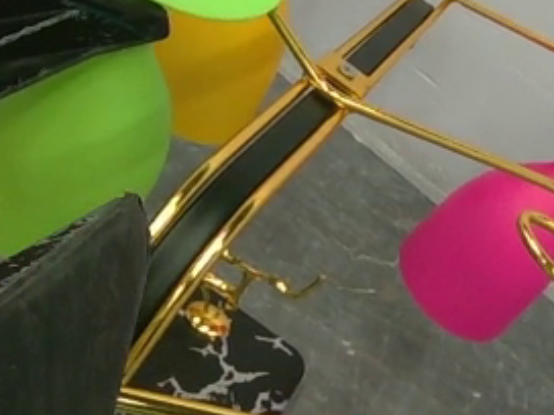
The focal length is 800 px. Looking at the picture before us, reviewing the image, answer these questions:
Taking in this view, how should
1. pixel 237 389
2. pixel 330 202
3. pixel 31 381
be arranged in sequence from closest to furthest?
pixel 31 381 < pixel 237 389 < pixel 330 202

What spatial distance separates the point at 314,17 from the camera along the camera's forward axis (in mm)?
728

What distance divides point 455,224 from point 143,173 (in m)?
0.19

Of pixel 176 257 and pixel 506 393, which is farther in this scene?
pixel 506 393

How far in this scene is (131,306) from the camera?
0.472ft

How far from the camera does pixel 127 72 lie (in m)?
0.31

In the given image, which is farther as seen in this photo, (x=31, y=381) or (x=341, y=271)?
(x=341, y=271)

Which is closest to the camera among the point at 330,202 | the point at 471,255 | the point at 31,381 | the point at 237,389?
the point at 31,381

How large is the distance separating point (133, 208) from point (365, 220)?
21.42 inches

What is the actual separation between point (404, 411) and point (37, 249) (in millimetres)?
477

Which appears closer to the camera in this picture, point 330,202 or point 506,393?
point 506,393

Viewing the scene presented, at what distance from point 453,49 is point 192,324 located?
1.078 feet

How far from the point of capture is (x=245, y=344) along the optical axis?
0.52m

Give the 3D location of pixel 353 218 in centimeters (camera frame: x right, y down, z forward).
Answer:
(6.5, 0.9, 66.9)

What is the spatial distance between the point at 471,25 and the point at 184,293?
51.5cm

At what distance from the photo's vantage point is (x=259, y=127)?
0.24m

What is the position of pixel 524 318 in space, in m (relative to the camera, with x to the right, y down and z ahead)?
(0.214, 0.096, 0.680)

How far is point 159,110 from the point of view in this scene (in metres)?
0.34

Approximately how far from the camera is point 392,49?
31.4 cm

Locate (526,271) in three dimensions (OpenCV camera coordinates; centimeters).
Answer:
(13.9, 3.6, 43.4)

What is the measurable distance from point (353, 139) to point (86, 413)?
634 mm

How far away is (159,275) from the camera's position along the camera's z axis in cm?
20.1

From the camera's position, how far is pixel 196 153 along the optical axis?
642 mm
